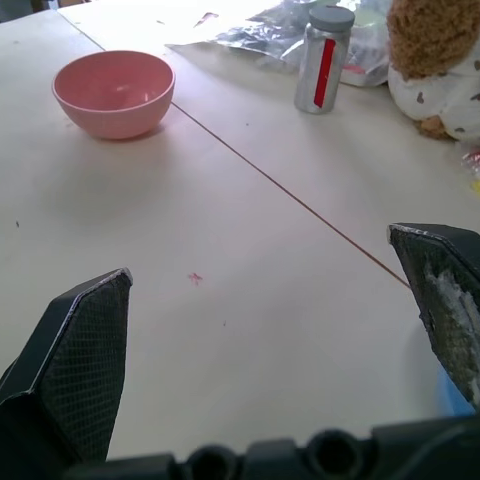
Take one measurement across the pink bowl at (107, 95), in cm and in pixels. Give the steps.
Actual size ≈ 11.8 cm
Opposite edges: (54, 95), (172, 95)
Apparent size = 172 - 54 = 118 px
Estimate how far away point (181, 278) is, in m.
0.307
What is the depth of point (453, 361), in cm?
7.5
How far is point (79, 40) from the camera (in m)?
0.610
